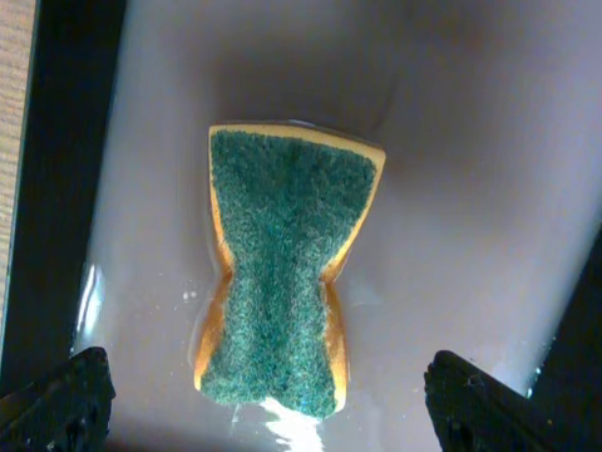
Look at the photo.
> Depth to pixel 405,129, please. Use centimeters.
14.3 cm
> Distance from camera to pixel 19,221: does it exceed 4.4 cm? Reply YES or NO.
YES
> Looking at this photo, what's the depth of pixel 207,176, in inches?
5.7 in
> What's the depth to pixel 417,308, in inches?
6.2 in
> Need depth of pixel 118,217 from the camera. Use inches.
5.8 in
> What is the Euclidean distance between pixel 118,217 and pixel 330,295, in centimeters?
8.5 cm
